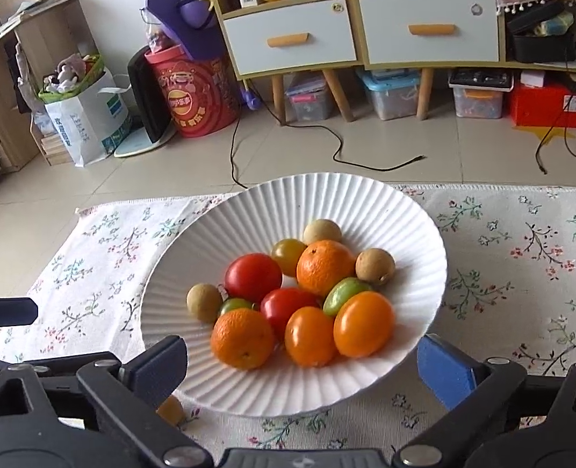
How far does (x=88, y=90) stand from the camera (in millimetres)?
1305

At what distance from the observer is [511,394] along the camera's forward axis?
0.070 m

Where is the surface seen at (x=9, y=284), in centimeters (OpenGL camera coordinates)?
(-87.7, -15.0, -102.8)

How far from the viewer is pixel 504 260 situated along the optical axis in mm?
268

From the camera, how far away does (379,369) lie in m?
0.187

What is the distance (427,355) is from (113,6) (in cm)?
170.0

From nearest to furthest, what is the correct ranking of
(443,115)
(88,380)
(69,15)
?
1. (88,380)
2. (443,115)
3. (69,15)

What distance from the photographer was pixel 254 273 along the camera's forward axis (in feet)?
0.876

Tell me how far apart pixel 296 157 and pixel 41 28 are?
125.9cm

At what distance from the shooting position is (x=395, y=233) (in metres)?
0.271

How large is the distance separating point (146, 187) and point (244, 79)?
44.9 centimetres

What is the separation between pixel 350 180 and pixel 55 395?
26.9cm

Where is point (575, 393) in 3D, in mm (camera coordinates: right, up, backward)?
(62, -34, -65)

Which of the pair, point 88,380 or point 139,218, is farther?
point 139,218

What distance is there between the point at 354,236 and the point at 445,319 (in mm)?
91

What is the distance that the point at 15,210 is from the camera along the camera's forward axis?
1.420 meters

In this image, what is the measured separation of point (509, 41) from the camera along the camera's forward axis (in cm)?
83.3

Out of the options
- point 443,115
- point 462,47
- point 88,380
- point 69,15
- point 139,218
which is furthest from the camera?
point 69,15

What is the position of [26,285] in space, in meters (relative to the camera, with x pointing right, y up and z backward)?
(-0.777, -0.146, -0.997)

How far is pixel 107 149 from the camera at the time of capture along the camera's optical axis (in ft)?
4.825

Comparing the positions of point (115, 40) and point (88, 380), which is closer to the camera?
point (88, 380)

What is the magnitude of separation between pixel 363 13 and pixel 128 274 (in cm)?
87.7

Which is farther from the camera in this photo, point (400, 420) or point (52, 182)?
point (52, 182)
